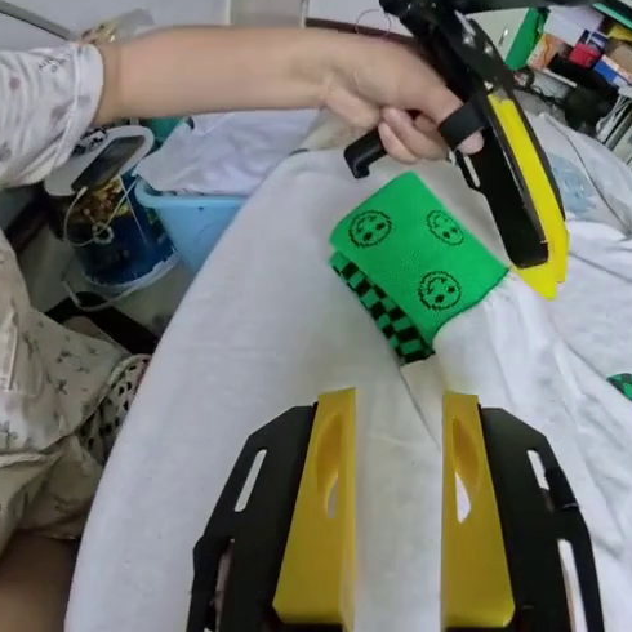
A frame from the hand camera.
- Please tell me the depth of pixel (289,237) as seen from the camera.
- Approximately 37.9 cm
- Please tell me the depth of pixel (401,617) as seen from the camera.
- Approximately 17.4 cm
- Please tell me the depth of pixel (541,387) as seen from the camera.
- Approximately 26.4 cm
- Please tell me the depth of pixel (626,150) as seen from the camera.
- Approximately 200.7 cm
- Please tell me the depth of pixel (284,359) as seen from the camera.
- Approximately 29.5 cm
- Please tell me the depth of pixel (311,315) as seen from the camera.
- Approximately 32.0 cm
